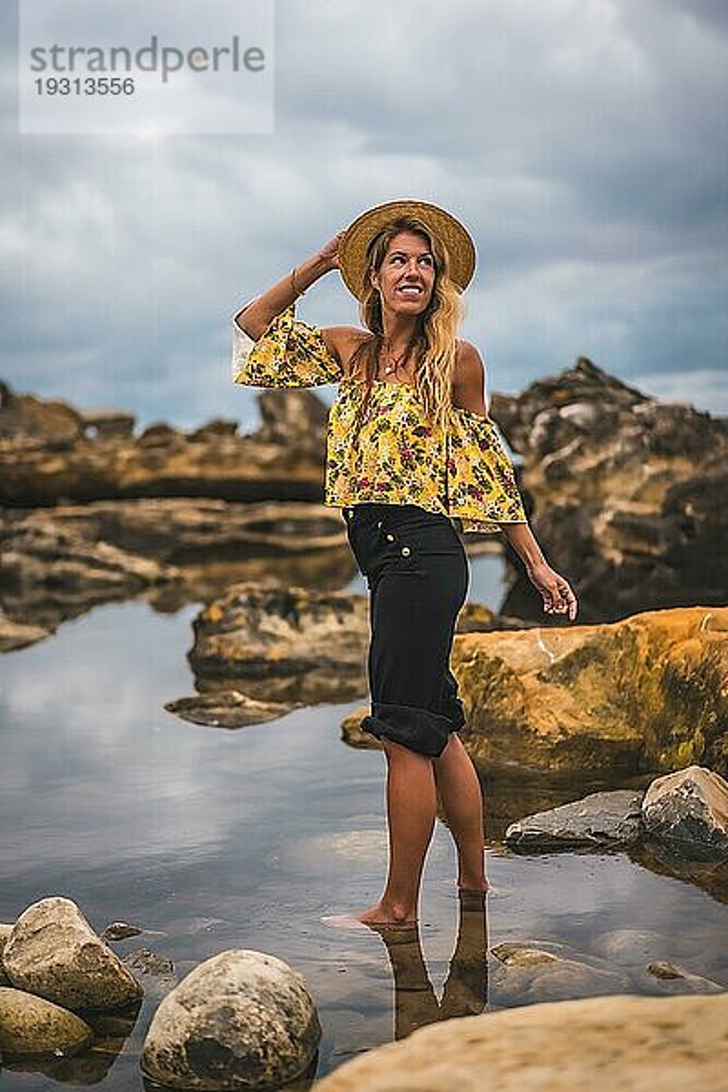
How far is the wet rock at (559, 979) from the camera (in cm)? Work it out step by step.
Edges: (490, 994), (628, 979)
Actual span ≈ 32.0 cm
Span in the image = √((628 - 490)² + (994 - 979)²) = 139 px
Focal length ≈ 1490 px
Depth = focal length · actual span / span in the image = 1490 · 32.0 / 139 = 343.0 cm
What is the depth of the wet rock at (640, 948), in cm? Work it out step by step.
Edges: (594, 945), (685, 950)
Actual span ≈ 22.7 cm
Span in the image = √((685 - 594)² + (950 - 945)²) = 91 px
Depth = focal length · actual span / span in the image = 1490 · 22.7 / 91 = 371.7 cm
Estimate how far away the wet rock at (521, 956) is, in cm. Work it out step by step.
Edges: (491, 955), (557, 955)
Actual span ≈ 15.9 cm
Span in the image = 557 - 491 = 66 px
Depth = focal length · actual span / span in the image = 1490 · 15.9 / 66 = 359.0 cm
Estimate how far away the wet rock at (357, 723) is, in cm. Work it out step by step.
Edges: (361, 707), (361, 749)
Actual span ≈ 19.0 cm
Span in the image = 749 - 707 = 42 px
Depth = focal length · actual span / span in the image = 1490 · 19.0 / 42 = 674.0 cm
